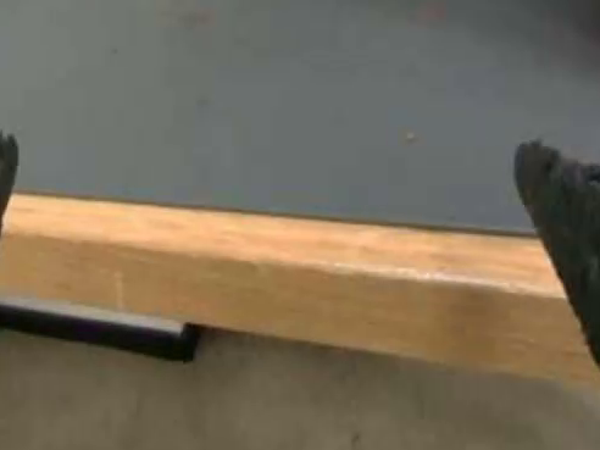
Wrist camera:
<question>The surface at x=455, y=140 nearer to the lens than the surface at x=494, y=304?
A: No
B: Yes</question>
<answer>A</answer>
<question>The surface at x=85, y=209 nearer to the lens than the surface at x=146, y=27?
A: Yes
B: No</question>
<answer>A</answer>
<question>Give me the depth of the surface at x=107, y=449.
A: 183.0 centimeters
B: 107.2 centimeters
C: 532.9 centimeters
D: 312.3 centimeters</question>
<answer>B</answer>
<question>How far apart are the surface at x=107, y=449 and the surface at x=583, y=410 in real space, point to point?
A: 386.6 centimeters
B: 83.5 centimeters
C: 832.0 centimeters
D: 179.6 centimeters</question>
<answer>B</answer>
